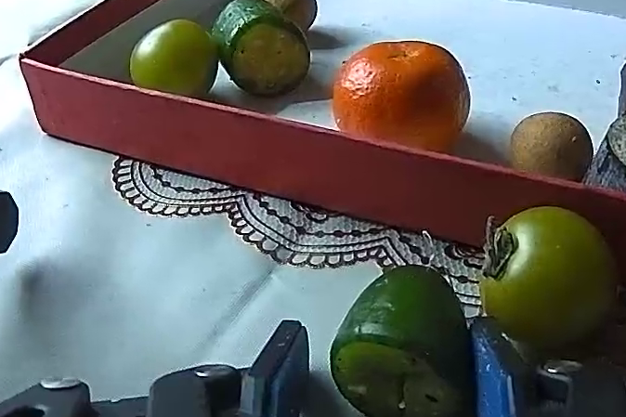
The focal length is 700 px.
Q: I'd like to know the width of the cut green fruit seen at 262,49. Use a full sentence.
A: A gripper closing on the cut green fruit seen at 262,49 needs an opening of about 4.2 cm.
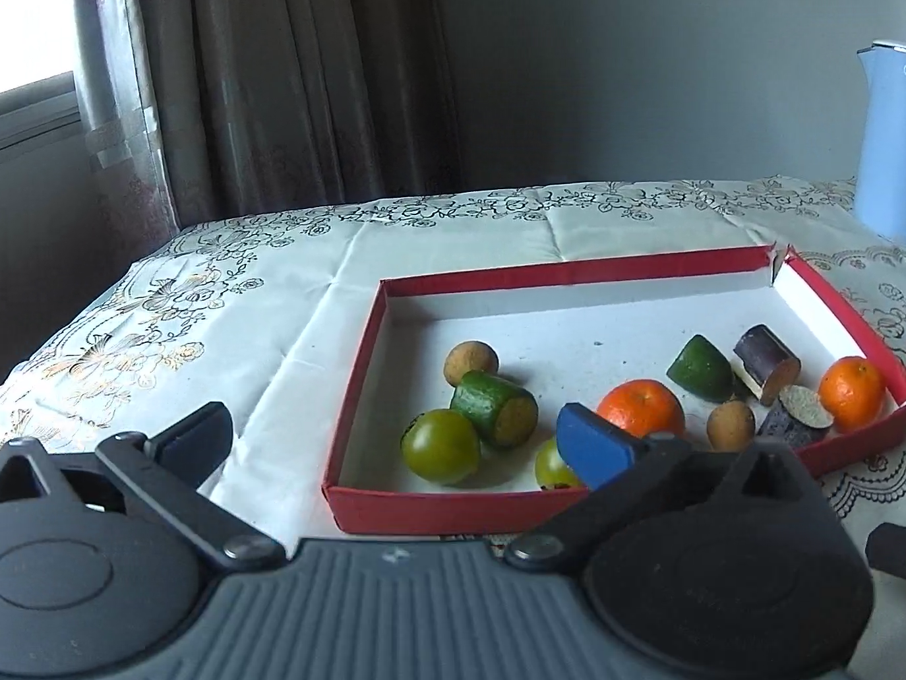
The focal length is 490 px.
Q: I'd like to know the width of the green tomato seen at 440,442. Use a full sentence.
A: A gripper closing on the green tomato seen at 440,442 needs an opening of about 3.4 cm.
